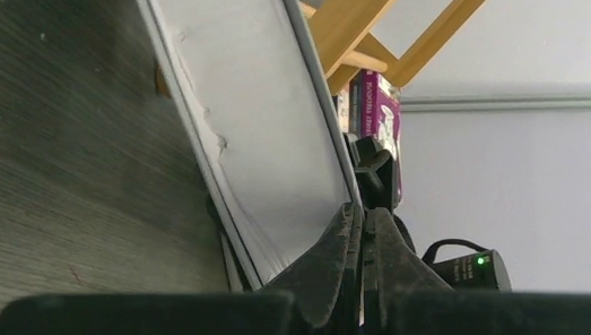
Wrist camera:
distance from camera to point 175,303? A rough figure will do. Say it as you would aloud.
four centimetres
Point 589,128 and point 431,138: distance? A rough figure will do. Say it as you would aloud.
thirty-three centimetres
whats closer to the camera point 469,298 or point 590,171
point 469,298
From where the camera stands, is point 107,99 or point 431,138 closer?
point 107,99
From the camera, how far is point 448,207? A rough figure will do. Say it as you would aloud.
ninety-eight centimetres
